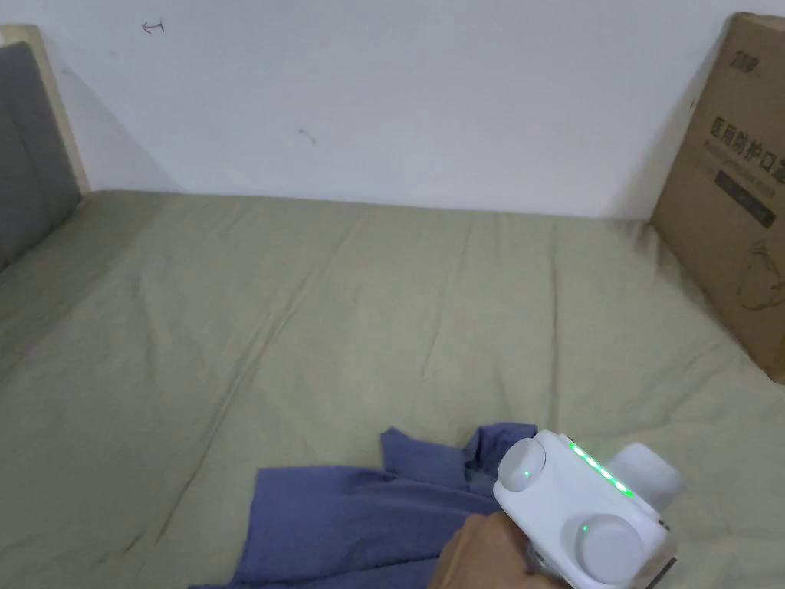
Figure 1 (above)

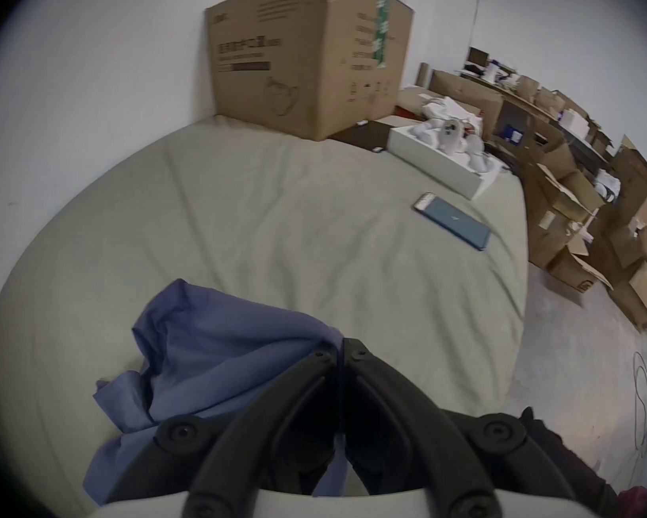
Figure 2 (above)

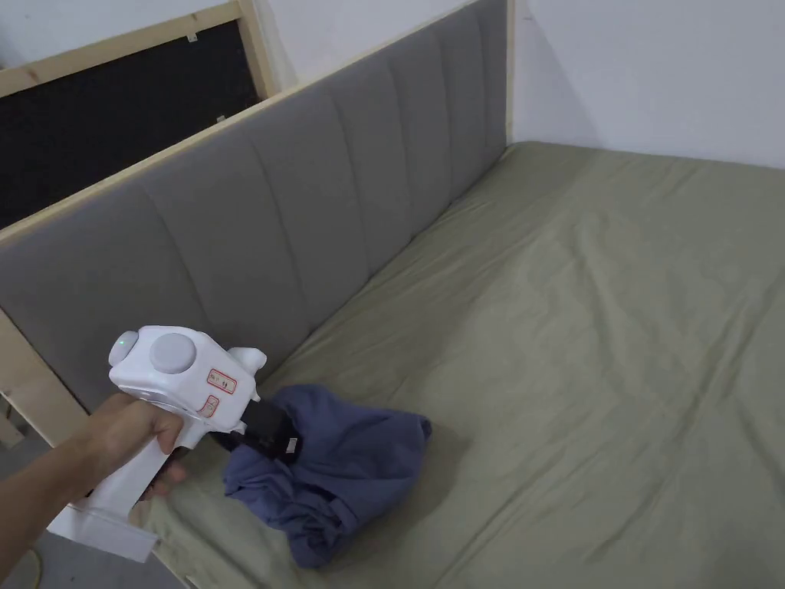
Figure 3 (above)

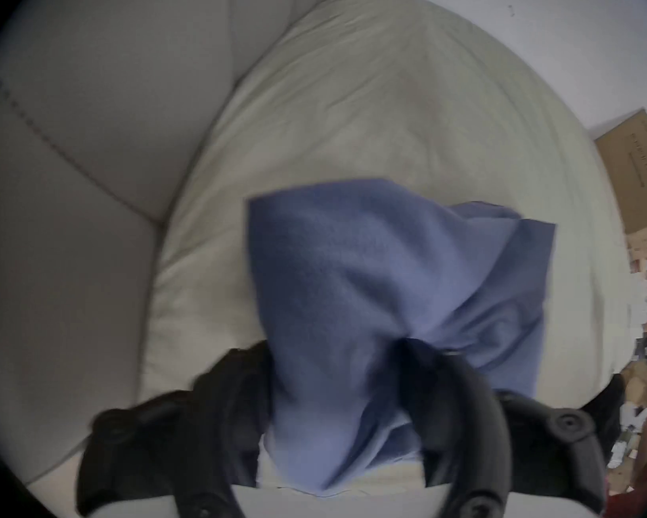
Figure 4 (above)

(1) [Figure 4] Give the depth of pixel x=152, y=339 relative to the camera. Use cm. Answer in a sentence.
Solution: From where the picture was taken, pixel x=152, y=339 is about 12.9 cm away.
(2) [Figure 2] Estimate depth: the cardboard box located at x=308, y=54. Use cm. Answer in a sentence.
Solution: The cardboard box located at x=308, y=54 appears at a camera distance of 40.8 cm.
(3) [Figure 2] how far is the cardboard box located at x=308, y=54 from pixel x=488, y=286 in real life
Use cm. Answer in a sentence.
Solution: Measured in 3D, the distance from pixel x=488, y=286 to the cardboard box located at x=308, y=54 is 64.6 cm.
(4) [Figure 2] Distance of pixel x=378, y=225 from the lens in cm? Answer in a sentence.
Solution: Pixel x=378, y=225 has a depth from the camera of 37.0 cm.
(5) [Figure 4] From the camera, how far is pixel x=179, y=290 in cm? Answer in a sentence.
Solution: The scene depth at pixel x=179, y=290 is 13.7 cm.
